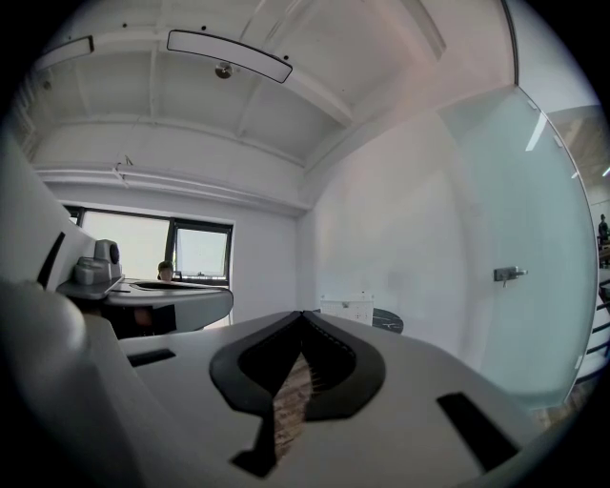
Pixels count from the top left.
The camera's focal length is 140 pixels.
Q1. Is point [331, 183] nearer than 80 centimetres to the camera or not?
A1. no

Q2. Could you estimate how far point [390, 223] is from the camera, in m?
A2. 1.207 metres

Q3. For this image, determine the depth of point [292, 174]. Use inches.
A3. 102.1 inches

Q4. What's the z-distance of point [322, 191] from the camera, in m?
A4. 2.028 metres

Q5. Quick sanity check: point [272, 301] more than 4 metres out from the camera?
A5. no

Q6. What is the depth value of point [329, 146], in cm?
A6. 213.0 centimetres

